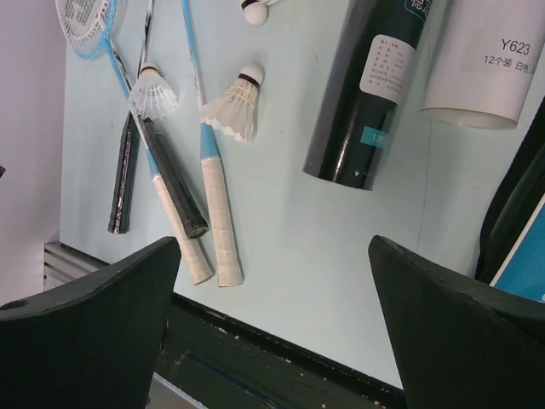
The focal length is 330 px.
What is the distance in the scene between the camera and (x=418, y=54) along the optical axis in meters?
0.295

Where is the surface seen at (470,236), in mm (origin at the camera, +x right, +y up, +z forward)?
(162, -25, 276)

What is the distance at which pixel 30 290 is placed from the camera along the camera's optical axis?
71.7cm

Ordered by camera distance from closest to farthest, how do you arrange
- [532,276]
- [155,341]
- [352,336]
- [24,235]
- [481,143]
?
[155,341]
[532,276]
[481,143]
[352,336]
[24,235]

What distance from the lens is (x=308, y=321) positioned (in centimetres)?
36.7

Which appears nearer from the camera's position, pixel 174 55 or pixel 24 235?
pixel 174 55

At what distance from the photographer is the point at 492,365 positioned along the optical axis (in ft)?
0.218

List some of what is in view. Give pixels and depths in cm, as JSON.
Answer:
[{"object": "black rail", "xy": [282, 366], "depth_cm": 38.7}]

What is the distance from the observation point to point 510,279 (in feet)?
0.765

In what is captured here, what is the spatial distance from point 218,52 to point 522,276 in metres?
0.398

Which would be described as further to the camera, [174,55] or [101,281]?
[174,55]

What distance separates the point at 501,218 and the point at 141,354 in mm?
262

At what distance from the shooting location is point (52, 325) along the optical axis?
67 millimetres

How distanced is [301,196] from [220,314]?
0.201m

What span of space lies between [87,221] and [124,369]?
0.614m

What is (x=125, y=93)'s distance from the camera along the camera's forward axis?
0.513 m

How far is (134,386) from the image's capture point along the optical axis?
0.104m

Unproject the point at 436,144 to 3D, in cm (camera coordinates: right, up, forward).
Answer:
(13.9, 5.4, 28.8)
